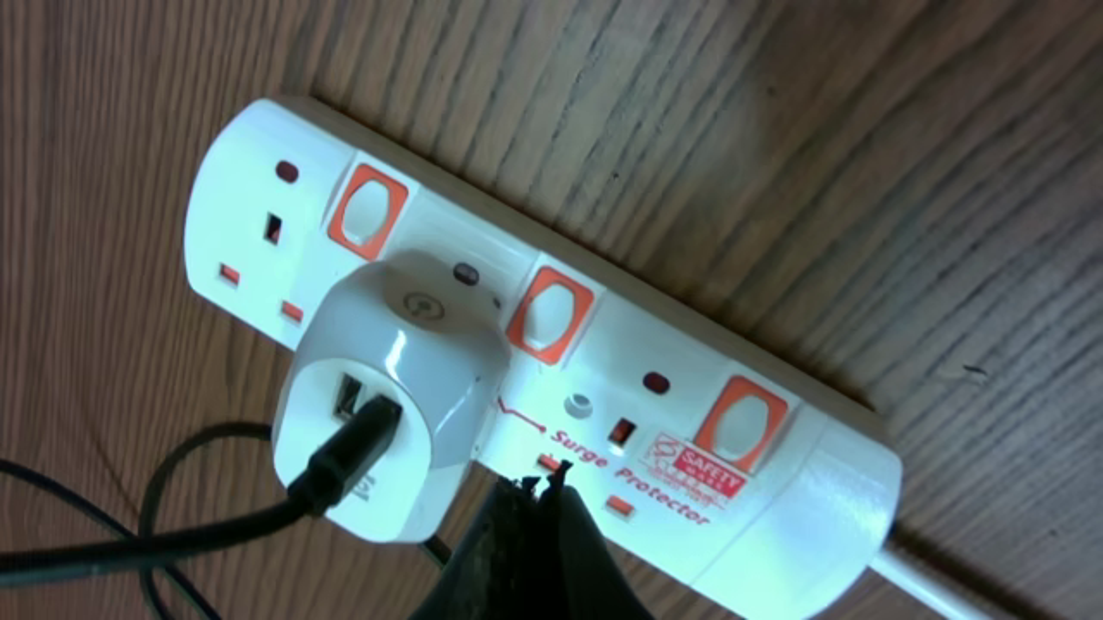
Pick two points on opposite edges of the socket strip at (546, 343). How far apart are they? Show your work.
Actual size ≈ 6.7 cm
Endpoints: (480, 460), (596, 257)
Size in pixels = √((596 - 480)² + (460 - 257)²) = 234 px
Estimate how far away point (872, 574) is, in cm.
17.0
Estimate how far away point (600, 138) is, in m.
0.144
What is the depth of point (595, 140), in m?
0.145
